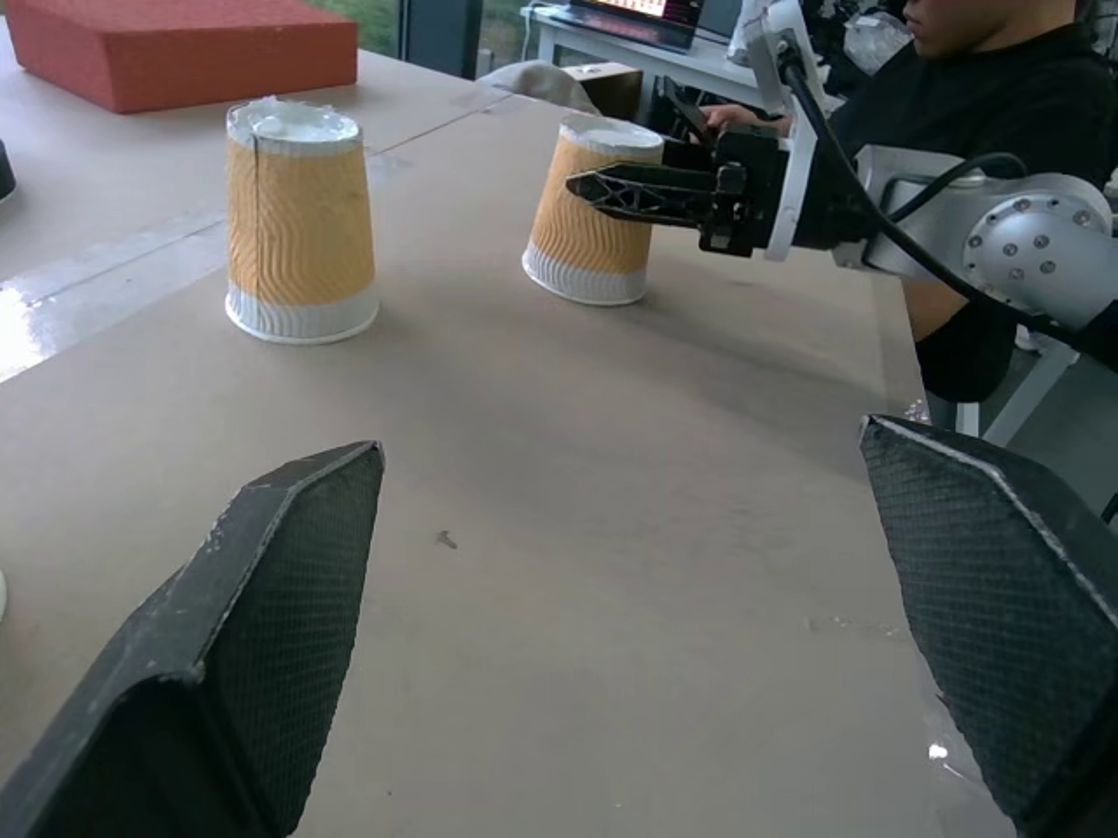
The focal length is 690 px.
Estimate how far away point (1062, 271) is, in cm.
30.0
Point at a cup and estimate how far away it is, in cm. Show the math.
Position in the image: (301, 226)
Endpoints: (301, 343), (304, 105)
Apparent size = √((304 - 301)² + (343 - 105)²) = 238 px
Actual size ≈ 10.0 cm
Depth = focal length · actual size / apparent size = 690 · 10.0 / 238 = 29.0 cm
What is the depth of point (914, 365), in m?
0.400
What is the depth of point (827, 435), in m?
0.321
